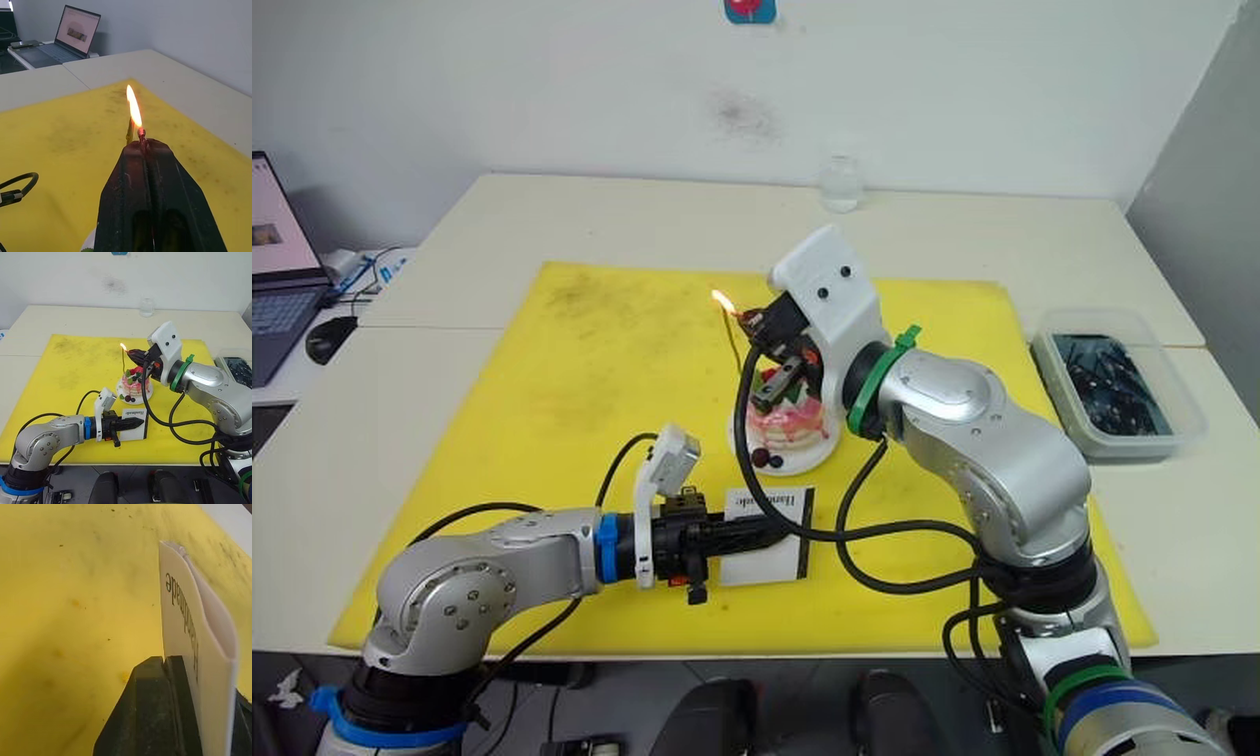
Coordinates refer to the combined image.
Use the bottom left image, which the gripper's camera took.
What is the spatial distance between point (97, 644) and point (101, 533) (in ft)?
0.281

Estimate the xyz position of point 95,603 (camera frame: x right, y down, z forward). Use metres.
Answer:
(-0.015, -0.013, 0.178)

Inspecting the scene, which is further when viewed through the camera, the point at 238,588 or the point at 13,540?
the point at 238,588

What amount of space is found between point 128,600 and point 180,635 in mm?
120

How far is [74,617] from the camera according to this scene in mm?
163

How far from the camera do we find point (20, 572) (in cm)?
15.9

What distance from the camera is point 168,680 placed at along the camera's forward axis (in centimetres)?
7.5

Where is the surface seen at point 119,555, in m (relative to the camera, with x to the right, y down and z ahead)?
(-0.004, -0.044, 0.216)

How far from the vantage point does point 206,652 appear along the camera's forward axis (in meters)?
0.062

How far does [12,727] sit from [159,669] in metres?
0.059

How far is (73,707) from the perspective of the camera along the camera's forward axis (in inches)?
5.23

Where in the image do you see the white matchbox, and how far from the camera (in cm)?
(194, 636), 6.8 cm

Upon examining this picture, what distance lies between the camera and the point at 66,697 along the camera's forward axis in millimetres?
133

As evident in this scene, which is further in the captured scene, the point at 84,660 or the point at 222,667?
the point at 84,660

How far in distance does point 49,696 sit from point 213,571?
20.5 cm

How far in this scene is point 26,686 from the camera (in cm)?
12.6

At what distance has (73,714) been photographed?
131mm

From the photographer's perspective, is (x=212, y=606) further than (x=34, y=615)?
No
